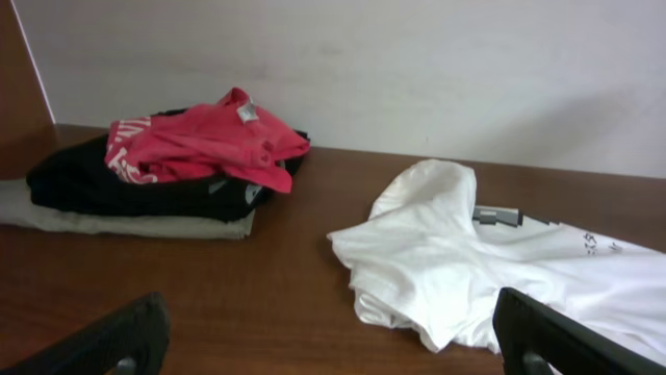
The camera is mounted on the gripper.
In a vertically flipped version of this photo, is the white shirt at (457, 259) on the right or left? right
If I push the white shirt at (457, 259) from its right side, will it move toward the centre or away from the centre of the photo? toward the centre
